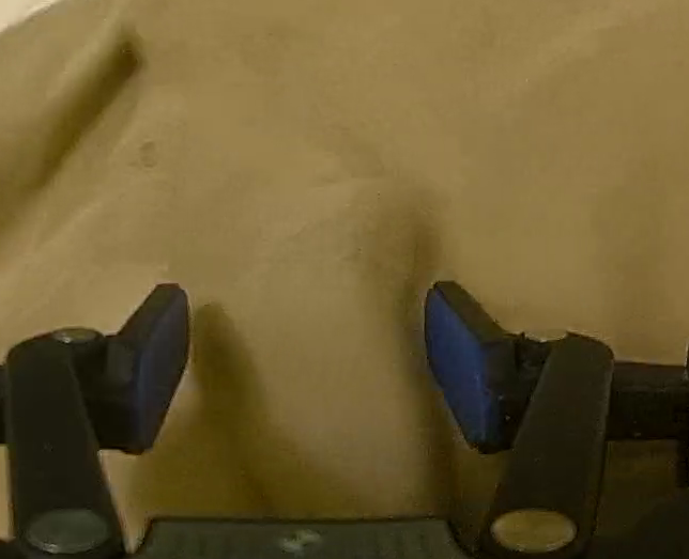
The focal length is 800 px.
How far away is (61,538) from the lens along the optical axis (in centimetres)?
6.2

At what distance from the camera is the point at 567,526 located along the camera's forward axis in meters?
0.07

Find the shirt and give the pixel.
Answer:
[559, 91]

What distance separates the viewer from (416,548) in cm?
6.3

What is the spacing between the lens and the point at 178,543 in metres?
0.06
